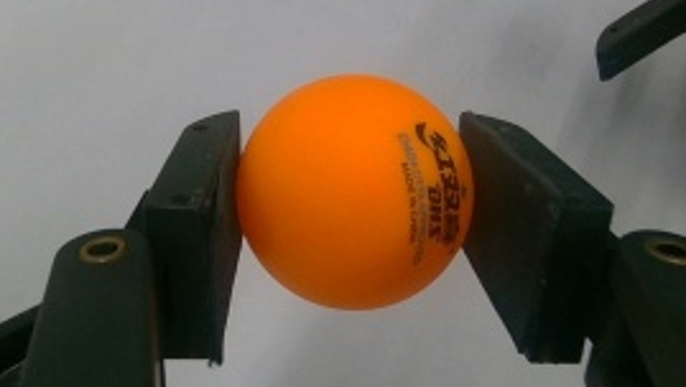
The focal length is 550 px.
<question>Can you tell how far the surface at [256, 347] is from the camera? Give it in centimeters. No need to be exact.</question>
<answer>19 centimeters</answer>
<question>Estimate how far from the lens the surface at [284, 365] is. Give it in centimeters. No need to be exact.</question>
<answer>19 centimeters</answer>
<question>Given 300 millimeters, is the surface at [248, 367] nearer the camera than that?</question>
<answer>Yes</answer>
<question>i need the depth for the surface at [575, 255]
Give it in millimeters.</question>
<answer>76 millimeters</answer>
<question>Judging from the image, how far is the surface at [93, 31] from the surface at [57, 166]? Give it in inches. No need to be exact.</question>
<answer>3 inches</answer>
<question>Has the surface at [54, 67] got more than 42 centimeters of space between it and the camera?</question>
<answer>No</answer>
